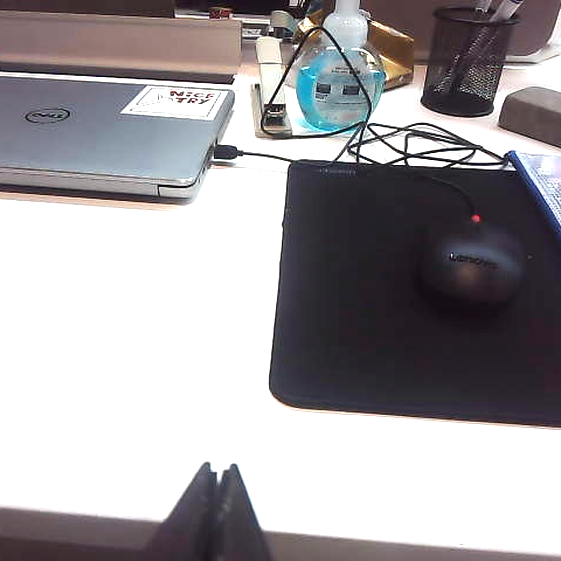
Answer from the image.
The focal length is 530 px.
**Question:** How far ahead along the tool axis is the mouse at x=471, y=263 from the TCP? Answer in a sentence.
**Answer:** The mouse at x=471, y=263 is 8.4 in ahead.

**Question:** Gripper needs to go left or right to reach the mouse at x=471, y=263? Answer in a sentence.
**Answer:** For the mouse at x=471, y=263, it's right.

